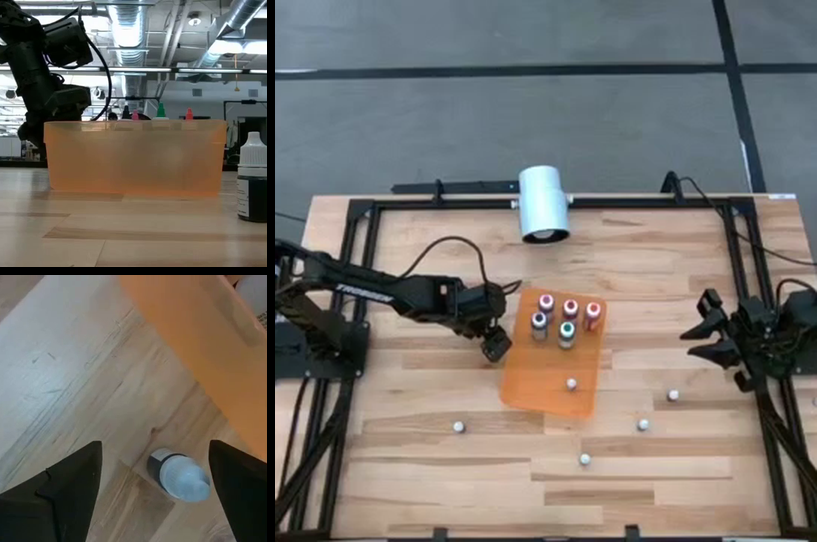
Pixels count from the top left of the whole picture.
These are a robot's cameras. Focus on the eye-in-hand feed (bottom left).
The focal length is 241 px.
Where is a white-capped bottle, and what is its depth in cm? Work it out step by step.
Position in the image: (179, 479)
Endpoints: (171, 497), (186, 455)
Size in the image = √((186 - 171)² + (497 - 455)²) = 45 px
Physical size ≈ 1.9 cm
Depth = focal length · physical size / size in the image = 241 · 1.9 / 45 = 10.2 cm
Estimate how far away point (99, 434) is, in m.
0.132
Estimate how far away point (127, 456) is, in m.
0.135
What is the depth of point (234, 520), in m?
0.083
